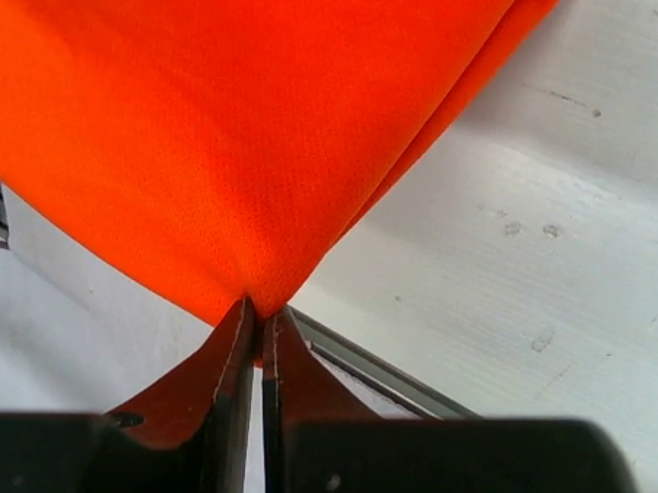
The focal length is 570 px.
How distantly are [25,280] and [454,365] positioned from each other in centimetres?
39.6

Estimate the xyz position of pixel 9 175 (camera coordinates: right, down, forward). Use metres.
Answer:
(-0.102, -0.023, 0.174)

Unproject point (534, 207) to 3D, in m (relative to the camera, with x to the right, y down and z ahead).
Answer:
(0.081, -0.015, 0.233)

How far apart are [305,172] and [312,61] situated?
4.3cm

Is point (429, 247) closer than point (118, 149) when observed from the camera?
No

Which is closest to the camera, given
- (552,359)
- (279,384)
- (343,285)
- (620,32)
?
(279,384)

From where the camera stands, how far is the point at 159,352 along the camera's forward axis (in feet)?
1.36

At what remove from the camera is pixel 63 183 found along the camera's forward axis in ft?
0.54

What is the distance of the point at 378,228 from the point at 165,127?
0.446 ft

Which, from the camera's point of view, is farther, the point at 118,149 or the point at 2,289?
the point at 2,289

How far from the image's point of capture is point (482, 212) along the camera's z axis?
24.5cm

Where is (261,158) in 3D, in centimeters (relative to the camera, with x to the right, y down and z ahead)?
(-1.8, -2.4, 15.3)

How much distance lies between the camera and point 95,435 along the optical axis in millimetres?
32

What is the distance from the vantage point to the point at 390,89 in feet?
0.54

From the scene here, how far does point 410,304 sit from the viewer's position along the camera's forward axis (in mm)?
283

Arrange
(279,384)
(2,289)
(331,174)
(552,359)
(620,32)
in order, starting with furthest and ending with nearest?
(2,289) > (552,359) > (620,32) > (331,174) > (279,384)

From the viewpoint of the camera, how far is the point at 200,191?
0.493 feet

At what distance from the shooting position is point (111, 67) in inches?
6.74

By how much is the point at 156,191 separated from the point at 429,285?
0.15 meters

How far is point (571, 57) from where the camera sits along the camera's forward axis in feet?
0.67

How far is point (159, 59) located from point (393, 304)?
168mm

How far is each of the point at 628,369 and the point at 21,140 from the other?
244mm

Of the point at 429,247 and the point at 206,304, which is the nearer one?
the point at 206,304
